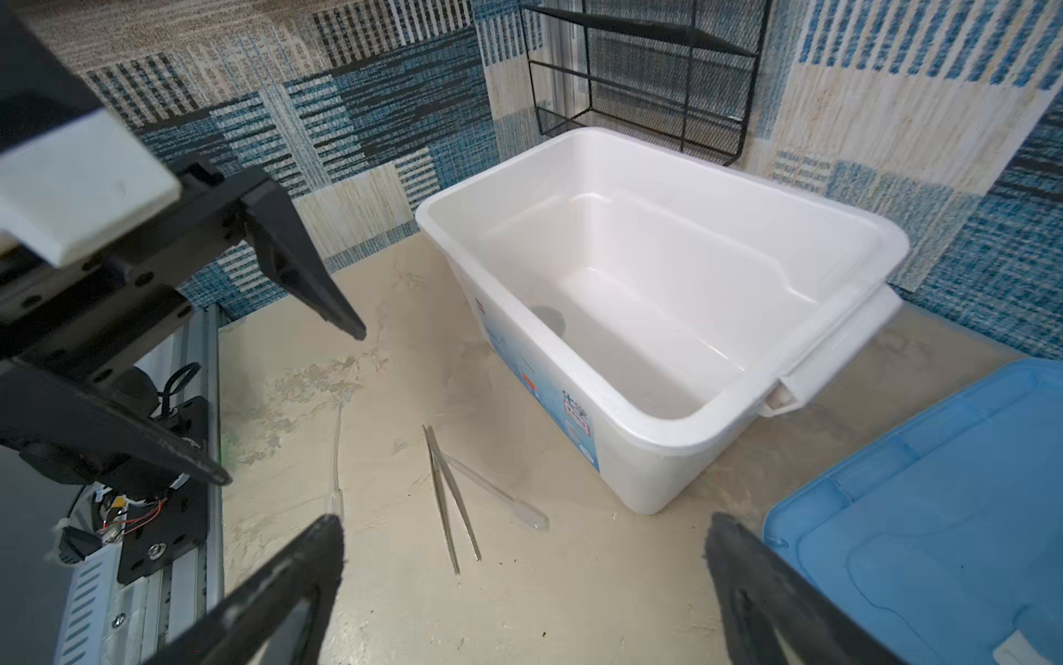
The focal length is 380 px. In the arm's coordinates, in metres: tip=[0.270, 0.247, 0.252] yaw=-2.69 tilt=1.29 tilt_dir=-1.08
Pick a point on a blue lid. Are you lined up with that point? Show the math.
Blue lid: at (924, 532)
Where the gripper would land, going straight down: below the picture
Error right in the picture ≈ 0.264 m
Error up in the picture ≈ 0.068 m
Picture right, in the arm's axes = (cos(yaw), sin(yaw)) = (cos(-2.69), sin(-2.69)) = (-0.900, -0.436)
Picture up, in the arm's axes = (-sin(yaw), cos(yaw)) = (0.436, -0.900)
Move = error right · picture right + error up · picture up = 0.264 · (-0.900, -0.436) + 0.068 · (0.436, -0.900) = (-0.208, -0.176) m
Target = tip + move = (0.270, 0.247) + (-0.208, -0.176) = (0.062, 0.071) m
Length of the move = √((-0.208)² + (-0.176)²) = 0.272 m
Lined up (within 0.02 m)? 0.272 ≥ 0.02, so no
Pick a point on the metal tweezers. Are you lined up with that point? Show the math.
Metal tweezers: at (440, 469)
Where the gripper would land, going straight down: below the picture
Error right in the picture ≈ -0.113 m
Error up in the picture ≈ 0.147 m
Picture right, in the arm's axes = (cos(yaw), sin(yaw)) = (cos(-2.69), sin(-2.69)) = (-0.900, -0.436)
Picture up, in the arm's axes = (-sin(yaw), cos(yaw)) = (0.436, -0.900)
Move = error right · picture right + error up · picture up = -0.113 · (-0.900, -0.436) + 0.147 · (0.436, -0.900) = (0.166, -0.083) m
Target = tip + move = (0.270, 0.247) + (0.166, -0.083) = (0.436, 0.164) m
Length of the move = √(0.166² + (-0.083)²) = 0.186 m
Lined up (within 0.02 m)? 0.186 ≥ 0.02, so no
